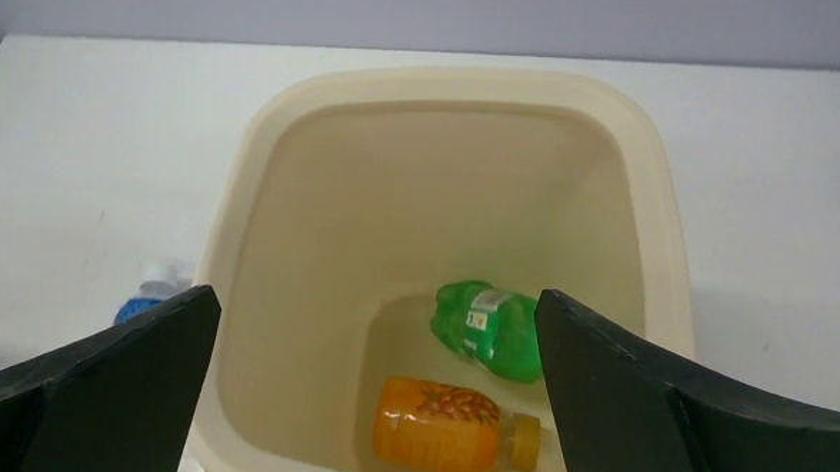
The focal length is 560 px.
Q: To get my fingers lined up with the bottle at (x=442, y=429), which way and how far do I move sideways?
A: From here, 3.5 cm to the right.
Q: How far are the pincers' tips from the bin at (x=385, y=186)?
A: 20.7 cm away.
Q: Please estimate how far the bottle at (x=442, y=429) lies ahead of the gripper tips along its pointing axis.
A: It's 5.0 cm.
